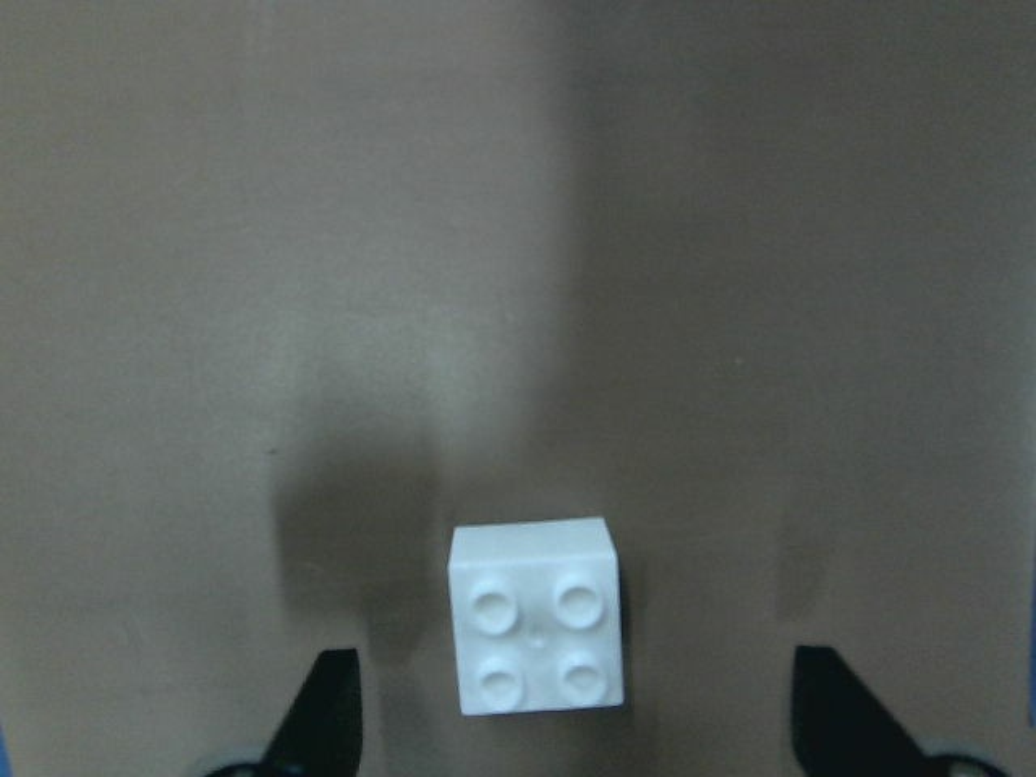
**Question:** To grasp the white block, what opening width is needed? [cm] Digits only.
**Answer:** 3.2

**Question:** Let me know the depth of the white block. [cm] Digits only.
**Answer:** 14.3

